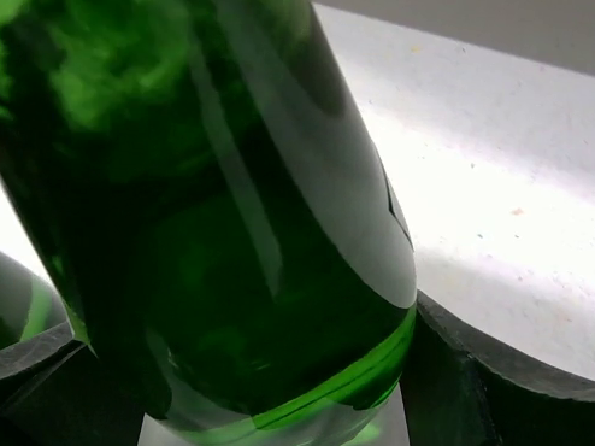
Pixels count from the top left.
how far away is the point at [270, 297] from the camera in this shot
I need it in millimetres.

75 millimetres.

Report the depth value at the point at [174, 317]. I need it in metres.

0.072 metres.

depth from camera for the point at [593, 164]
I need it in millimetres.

193 millimetres.

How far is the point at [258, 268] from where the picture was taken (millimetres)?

72 millimetres.

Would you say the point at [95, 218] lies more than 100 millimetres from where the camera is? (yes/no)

No.

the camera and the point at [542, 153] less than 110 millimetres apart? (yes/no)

No.

